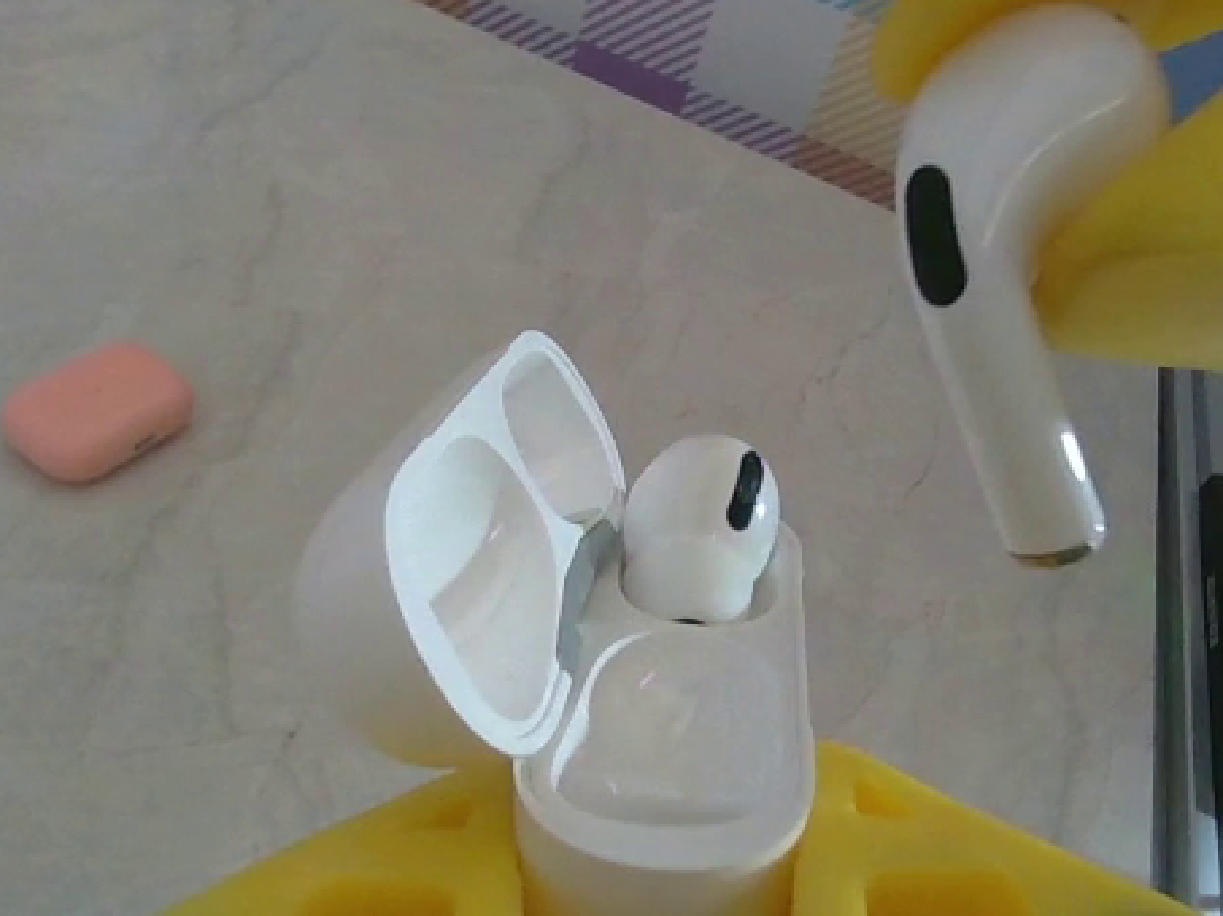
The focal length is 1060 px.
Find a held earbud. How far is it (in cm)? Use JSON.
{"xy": [1000, 260], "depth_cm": 5.9}
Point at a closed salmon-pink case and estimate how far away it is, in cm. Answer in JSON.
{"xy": [95, 409], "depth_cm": 36.9}
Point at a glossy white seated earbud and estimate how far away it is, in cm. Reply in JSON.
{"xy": [703, 528], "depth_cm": 9.7}
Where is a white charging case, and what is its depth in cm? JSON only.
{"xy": [657, 811], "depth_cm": 7.0}
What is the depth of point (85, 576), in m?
0.344
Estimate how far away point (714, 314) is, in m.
0.538
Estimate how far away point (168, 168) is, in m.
0.508
